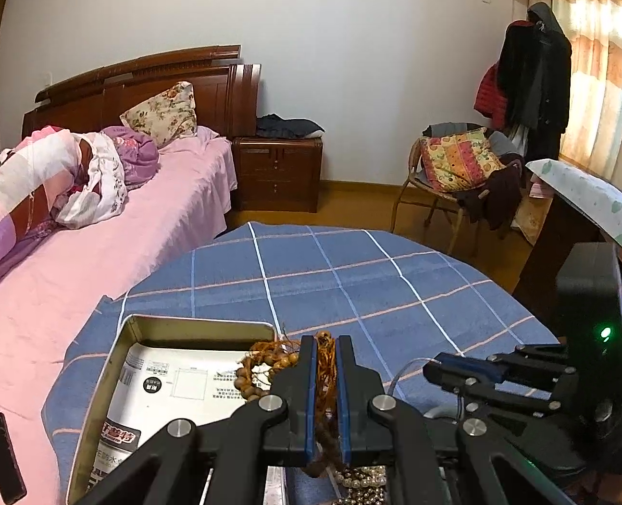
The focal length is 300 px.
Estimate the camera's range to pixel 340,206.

From the viewpoint of this photo, pixel 340,206 is 2.02 metres away.

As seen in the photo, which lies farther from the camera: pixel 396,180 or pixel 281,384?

Between pixel 396,180 and pixel 281,384, the one lying at greater depth is pixel 396,180.

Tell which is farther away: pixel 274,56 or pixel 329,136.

Of pixel 274,56 and pixel 329,136, the one farther from the camera is pixel 329,136.

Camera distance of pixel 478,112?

Looking through the camera, pixel 478,112 is about 1.96 metres away.

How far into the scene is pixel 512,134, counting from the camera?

In camera coordinates, pixel 512,134 has a depth of 1.50 metres.

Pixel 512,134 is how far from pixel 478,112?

The distance from pixel 478,112 to pixel 512,134 is 0.60 metres.

